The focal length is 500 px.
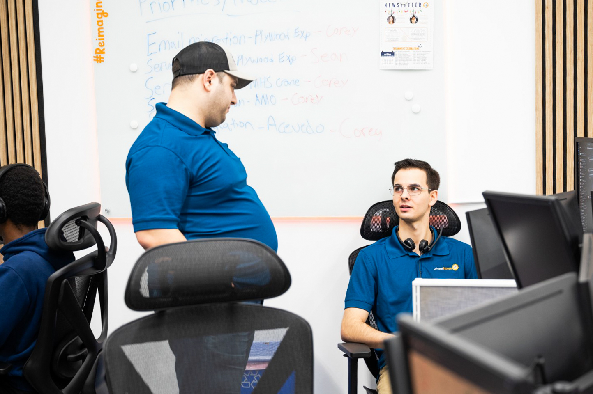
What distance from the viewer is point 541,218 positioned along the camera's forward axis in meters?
1.01

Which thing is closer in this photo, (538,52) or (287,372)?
(287,372)

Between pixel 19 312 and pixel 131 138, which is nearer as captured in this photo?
pixel 19 312

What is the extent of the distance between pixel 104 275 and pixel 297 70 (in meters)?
1.41

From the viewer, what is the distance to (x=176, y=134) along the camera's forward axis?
1632 millimetres

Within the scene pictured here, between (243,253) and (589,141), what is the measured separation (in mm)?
1442

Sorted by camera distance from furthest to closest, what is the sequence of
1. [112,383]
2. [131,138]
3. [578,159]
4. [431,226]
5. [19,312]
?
[131,138], [431,226], [578,159], [19,312], [112,383]

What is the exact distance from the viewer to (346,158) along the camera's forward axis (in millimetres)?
2641

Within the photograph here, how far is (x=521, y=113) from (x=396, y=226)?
0.99 meters

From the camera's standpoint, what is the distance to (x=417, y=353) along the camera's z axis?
59 centimetres

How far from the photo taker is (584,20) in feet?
8.59

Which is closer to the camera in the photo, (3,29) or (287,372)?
(287,372)

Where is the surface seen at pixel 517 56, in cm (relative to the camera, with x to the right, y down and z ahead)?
(116, -74, 261)

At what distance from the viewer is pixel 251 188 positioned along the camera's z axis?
1.86 meters

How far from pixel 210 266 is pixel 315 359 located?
1.63 m

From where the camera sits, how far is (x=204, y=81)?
172 centimetres

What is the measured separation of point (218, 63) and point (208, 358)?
0.99 meters

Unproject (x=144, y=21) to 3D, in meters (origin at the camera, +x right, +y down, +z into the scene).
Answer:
(-0.80, -0.93, 2.64)

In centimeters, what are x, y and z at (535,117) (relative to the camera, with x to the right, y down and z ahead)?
(126, -42, 262)

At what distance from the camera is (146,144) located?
1593mm

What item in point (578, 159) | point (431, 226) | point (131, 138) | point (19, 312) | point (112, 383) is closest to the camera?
point (112, 383)

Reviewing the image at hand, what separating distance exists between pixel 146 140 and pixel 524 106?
1.99 meters

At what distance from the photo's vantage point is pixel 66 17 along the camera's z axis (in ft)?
8.90
